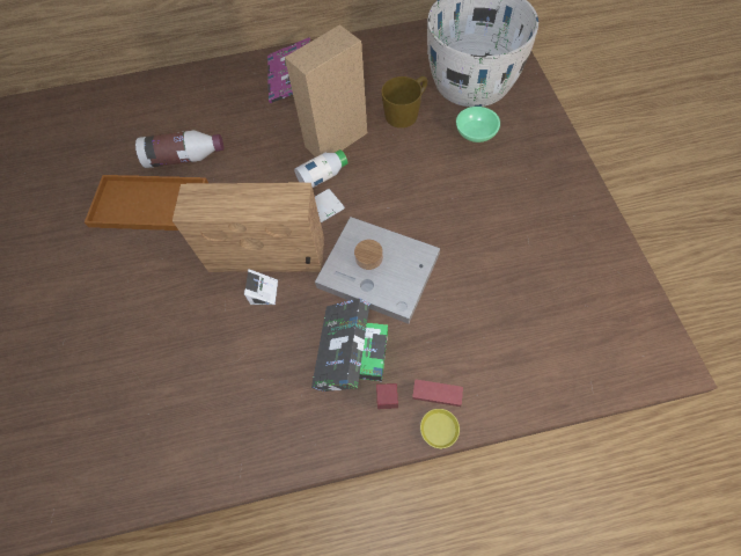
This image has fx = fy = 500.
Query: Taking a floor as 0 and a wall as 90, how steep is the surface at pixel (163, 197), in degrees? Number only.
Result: 0
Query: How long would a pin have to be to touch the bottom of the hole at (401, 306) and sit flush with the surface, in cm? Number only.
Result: 0.4
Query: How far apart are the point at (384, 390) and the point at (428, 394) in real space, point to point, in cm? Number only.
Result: 6.6
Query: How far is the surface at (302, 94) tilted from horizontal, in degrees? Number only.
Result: 90
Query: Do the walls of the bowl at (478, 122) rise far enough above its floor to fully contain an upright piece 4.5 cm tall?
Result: no
